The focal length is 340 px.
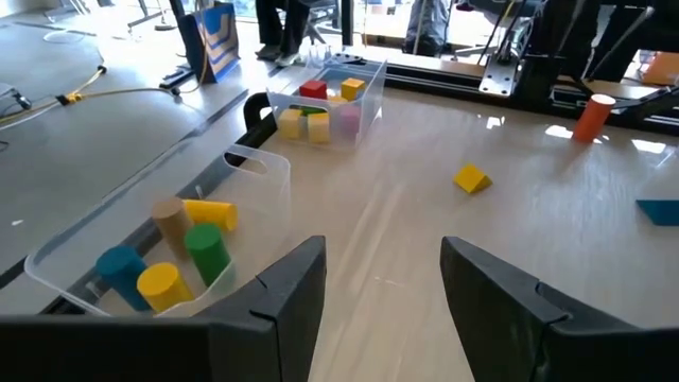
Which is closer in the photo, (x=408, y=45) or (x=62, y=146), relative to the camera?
(x=62, y=146)

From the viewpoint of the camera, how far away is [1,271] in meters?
1.383

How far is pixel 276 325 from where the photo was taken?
6.0 centimetres

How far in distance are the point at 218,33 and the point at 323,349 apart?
9.269 feet

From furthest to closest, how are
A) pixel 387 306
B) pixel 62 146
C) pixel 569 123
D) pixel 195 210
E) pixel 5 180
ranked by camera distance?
1. pixel 62 146
2. pixel 5 180
3. pixel 569 123
4. pixel 195 210
5. pixel 387 306

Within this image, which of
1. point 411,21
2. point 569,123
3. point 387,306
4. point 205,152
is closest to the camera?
point 387,306

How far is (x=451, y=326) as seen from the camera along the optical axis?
11.73 inches

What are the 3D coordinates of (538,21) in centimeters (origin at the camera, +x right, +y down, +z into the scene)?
(27.9, -24.6, 48.4)

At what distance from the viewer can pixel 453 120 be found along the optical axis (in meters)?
0.546

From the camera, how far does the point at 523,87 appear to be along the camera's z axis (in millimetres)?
548

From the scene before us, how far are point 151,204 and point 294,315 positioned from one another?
1.158 ft

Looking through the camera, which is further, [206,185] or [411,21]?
[411,21]

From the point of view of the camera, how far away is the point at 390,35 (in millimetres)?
2696

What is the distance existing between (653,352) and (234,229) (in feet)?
1.252

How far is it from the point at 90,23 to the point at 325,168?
4.395 m

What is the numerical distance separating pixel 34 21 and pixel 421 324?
5.294 m

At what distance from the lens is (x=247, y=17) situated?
10.163 feet

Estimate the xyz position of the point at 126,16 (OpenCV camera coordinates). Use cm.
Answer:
(-229.3, -189.6, 361.1)

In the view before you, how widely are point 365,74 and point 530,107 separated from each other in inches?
10.99

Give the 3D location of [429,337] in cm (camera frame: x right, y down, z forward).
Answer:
(7.3, 12.1, 29.0)

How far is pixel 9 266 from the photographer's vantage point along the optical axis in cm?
140.1

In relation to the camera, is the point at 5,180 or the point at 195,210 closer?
the point at 195,210

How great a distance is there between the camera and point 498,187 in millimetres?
428
